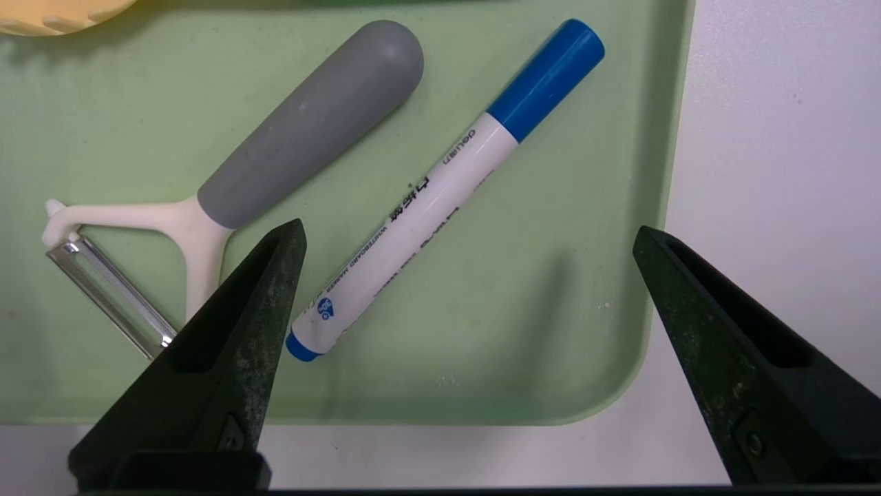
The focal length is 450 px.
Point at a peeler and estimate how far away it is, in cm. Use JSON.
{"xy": [302, 138], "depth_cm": 13.8}
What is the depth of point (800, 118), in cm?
15.3
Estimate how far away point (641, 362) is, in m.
0.17
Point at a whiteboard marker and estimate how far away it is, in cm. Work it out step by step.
Location: (441, 192)
Edge pixels: (292, 354), (592, 30)
Size in the image = sqrt((592 - 292)**2 + (354 - 30)**2) = 442 px
Actual size ~ 14.6 cm
Distance from the camera = focal length * actual size / size in the image = 450 * 14.6 / 442 = 14.9 cm
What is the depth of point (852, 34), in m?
0.15
